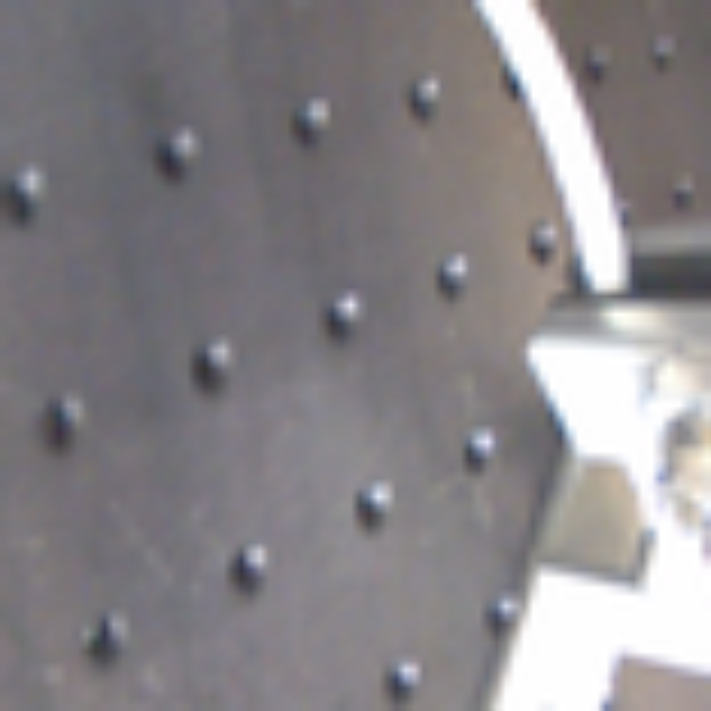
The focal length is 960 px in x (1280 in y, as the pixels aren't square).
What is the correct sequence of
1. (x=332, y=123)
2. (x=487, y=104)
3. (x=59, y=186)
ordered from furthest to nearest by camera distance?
(x=487, y=104)
(x=332, y=123)
(x=59, y=186)

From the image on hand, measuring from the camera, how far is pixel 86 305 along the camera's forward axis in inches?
5.23

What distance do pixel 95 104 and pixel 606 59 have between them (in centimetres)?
11.4

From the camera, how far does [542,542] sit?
18.3 centimetres

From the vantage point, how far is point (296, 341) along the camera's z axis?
15.3 centimetres

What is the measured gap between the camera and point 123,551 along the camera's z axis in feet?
0.445

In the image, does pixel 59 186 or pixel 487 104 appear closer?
pixel 59 186

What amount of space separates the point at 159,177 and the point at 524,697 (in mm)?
100

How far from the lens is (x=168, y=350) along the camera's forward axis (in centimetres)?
14.0

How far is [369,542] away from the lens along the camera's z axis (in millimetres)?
161

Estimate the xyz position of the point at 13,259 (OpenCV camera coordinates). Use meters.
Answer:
(-0.047, -0.010, 0.127)

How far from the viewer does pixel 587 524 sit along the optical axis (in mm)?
180

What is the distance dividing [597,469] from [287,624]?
0.072 metres

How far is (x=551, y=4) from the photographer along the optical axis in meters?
0.188

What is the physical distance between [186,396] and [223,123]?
0.032 meters

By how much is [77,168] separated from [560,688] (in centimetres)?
11.8

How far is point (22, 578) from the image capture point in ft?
0.415

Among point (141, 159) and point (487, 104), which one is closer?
point (141, 159)

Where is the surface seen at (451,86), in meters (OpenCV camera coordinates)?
(0.018, -0.037, 0.172)

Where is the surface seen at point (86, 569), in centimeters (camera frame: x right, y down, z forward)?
(-3.8, 2.3, 13.2)

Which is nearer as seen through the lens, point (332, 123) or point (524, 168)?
point (332, 123)

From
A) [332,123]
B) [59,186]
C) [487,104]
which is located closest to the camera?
[59,186]

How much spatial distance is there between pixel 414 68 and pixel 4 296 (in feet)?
0.259
